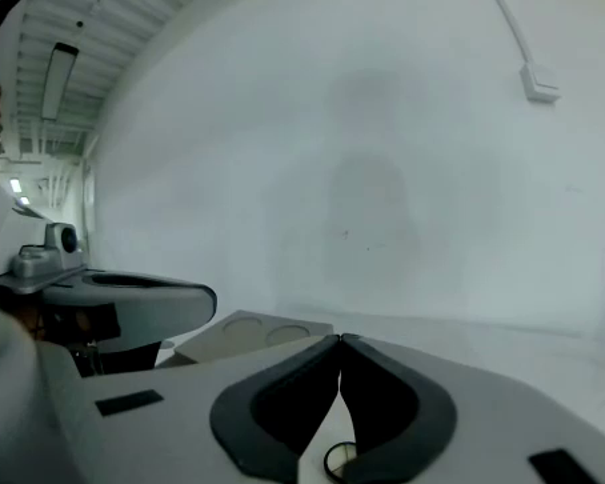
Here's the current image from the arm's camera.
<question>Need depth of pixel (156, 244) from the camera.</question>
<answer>Approximately 93.9 cm.</answer>
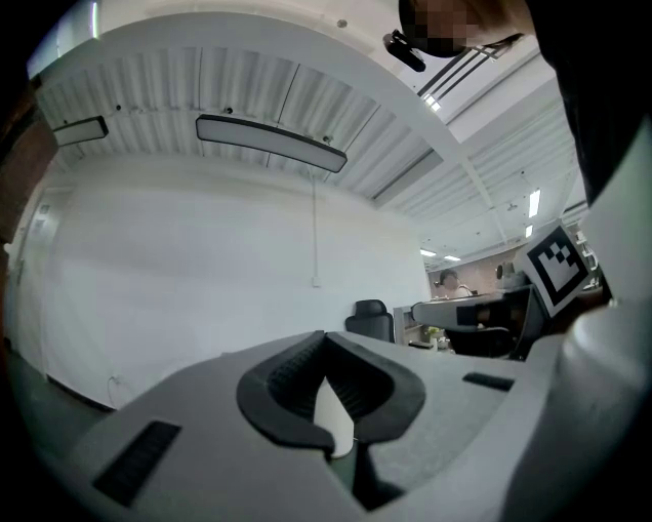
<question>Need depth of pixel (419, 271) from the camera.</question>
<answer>Approximately 231.4 cm.</answer>
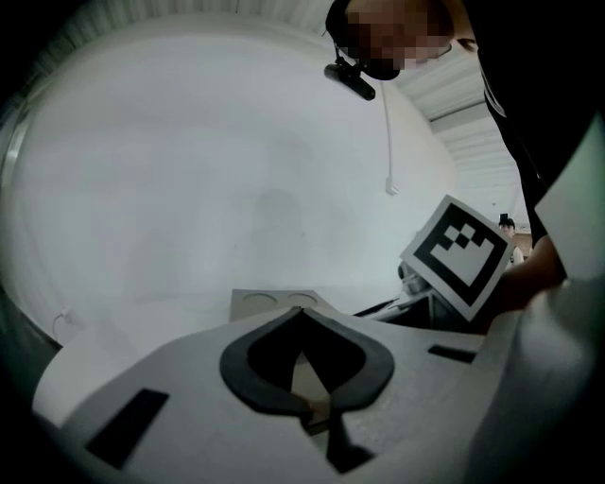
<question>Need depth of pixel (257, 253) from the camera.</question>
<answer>Approximately 50.0 cm.</answer>
